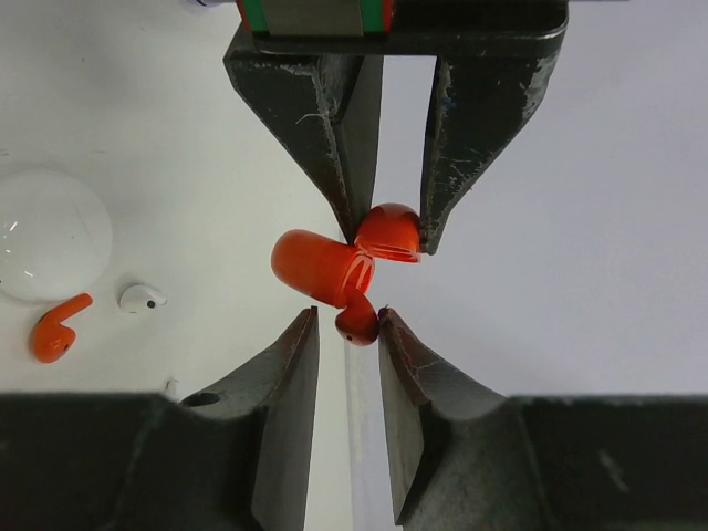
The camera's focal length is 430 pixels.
1. Estimate the left/right move needed to align the gripper with the white earbud at x=138, y=299.
0.102 m to the left, approximately.
2. Teleop check — nudging the hand 0.02 m forward, would it still be short of the white earbud at x=138, y=299?
yes
3. Check whether the red earbud at x=50, y=342 sits less than 0.25 m away from the jaw tips.
yes
